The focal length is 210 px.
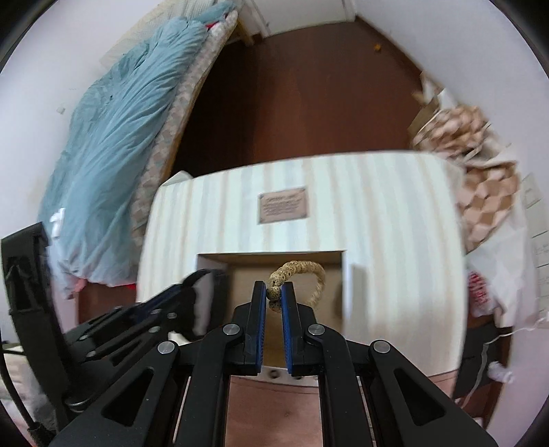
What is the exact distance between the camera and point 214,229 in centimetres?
33.6

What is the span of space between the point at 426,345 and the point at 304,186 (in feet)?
0.912

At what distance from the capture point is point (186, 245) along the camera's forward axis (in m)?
0.348

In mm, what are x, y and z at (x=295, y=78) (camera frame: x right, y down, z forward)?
(129, -876, 1067)

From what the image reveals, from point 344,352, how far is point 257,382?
0.249m

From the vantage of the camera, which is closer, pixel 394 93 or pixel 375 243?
pixel 375 243

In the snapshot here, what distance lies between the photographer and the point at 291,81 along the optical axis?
107.2 cm

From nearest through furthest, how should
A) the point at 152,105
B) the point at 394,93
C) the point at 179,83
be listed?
1. the point at 152,105
2. the point at 179,83
3. the point at 394,93

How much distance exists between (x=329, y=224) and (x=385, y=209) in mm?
80

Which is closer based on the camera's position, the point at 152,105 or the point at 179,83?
the point at 152,105

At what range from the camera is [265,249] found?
294 mm

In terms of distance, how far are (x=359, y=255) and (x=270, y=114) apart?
991 millimetres

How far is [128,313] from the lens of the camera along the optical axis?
13.7 cm

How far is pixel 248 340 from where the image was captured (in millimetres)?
73

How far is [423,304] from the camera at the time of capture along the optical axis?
0.649 ft

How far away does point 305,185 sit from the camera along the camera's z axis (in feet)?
0.995

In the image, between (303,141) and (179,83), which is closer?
(179,83)

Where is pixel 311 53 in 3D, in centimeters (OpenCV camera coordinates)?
(26.0, -120.8, 113.5)

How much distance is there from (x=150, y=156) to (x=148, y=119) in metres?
0.109

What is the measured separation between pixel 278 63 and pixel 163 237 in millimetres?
1456

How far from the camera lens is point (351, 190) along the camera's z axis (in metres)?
0.277

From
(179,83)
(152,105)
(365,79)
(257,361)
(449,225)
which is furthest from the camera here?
(365,79)

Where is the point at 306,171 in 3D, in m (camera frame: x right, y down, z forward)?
(0.048, -0.078, 0.310)
